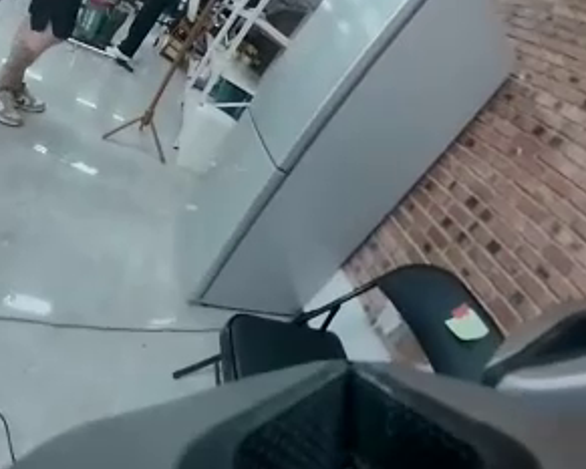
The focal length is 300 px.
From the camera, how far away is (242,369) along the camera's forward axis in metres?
0.62

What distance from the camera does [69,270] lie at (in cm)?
96.7

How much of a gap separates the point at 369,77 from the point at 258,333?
0.74 m

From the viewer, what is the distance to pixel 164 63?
3.43 m

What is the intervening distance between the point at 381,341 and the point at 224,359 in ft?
2.23

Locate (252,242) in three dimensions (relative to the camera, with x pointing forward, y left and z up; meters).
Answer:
(1.069, 0.141, -0.029)

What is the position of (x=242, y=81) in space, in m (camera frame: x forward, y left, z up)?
(2.100, 0.396, 1.122)

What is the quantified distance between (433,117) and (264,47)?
2.44m

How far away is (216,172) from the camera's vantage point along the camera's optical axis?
4.182 ft

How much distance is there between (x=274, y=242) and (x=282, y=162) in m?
0.34

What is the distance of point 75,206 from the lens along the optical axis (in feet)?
3.84

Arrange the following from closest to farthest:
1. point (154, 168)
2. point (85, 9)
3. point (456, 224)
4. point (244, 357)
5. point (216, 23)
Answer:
point (244, 357) → point (456, 224) → point (154, 168) → point (85, 9) → point (216, 23)

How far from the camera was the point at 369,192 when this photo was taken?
107.0 cm

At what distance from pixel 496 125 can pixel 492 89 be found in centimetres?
13.9

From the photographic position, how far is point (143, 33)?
8.378ft

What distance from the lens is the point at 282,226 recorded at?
105.8cm

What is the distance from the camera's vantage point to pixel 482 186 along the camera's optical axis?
94.1 centimetres

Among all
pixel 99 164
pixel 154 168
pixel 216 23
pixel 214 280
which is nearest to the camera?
pixel 214 280

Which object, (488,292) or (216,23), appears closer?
(488,292)

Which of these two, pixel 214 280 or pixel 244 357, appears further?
pixel 214 280

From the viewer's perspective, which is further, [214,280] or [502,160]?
[214,280]

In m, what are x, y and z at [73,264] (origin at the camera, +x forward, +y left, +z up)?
(0.991, 0.779, -0.115)

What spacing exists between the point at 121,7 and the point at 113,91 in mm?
1216
